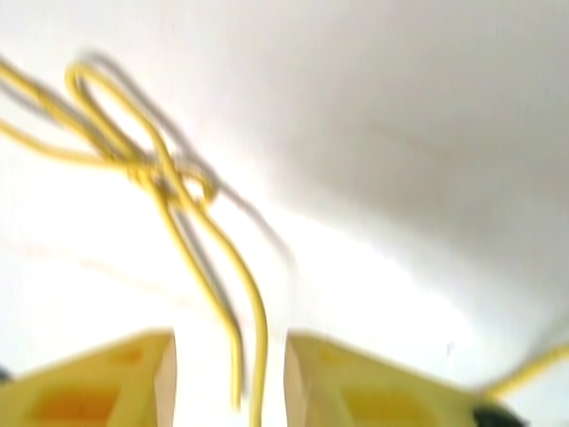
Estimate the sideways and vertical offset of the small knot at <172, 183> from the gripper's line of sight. 1.6 cm left, then 0.7 cm up.
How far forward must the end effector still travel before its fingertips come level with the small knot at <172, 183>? 5.6 cm.
